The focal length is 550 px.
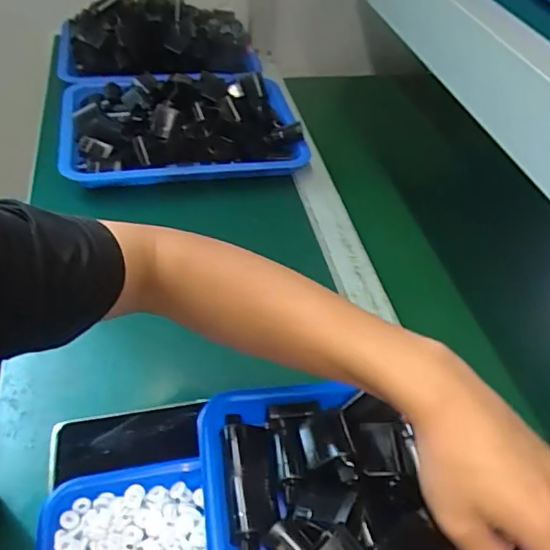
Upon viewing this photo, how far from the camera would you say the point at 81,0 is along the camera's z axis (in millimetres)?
988

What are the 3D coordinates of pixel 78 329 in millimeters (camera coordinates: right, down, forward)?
(-134, 37, 375)

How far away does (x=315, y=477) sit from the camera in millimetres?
401

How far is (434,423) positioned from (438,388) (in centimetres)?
1.9

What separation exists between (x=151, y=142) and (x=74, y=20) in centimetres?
43.5

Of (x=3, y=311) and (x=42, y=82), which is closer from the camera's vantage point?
(x=3, y=311)

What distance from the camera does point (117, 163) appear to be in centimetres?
74.2

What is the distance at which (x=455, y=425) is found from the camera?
29.7 cm

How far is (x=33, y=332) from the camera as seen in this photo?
1.211 ft

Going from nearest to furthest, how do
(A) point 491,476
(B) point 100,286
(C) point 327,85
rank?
1. (A) point 491,476
2. (B) point 100,286
3. (C) point 327,85

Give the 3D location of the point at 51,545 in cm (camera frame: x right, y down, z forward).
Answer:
(-15.9, 19.2, 38.8)

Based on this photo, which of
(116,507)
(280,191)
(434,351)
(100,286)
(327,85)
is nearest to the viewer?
(434,351)

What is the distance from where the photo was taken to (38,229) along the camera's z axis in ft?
1.120

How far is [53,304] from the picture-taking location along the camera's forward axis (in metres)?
0.356

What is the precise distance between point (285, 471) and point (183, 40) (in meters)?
0.779

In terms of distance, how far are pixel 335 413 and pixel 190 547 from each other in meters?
0.145

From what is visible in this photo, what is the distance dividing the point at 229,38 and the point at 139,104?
0.295 m

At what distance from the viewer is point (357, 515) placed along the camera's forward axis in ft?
1.210

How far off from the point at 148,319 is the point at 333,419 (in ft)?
0.736

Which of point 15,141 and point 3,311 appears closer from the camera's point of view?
point 3,311

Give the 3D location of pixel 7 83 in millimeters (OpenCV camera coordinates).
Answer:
(-528, -378, 1088)

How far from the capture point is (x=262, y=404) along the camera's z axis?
0.444 metres

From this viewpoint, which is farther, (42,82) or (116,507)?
(42,82)
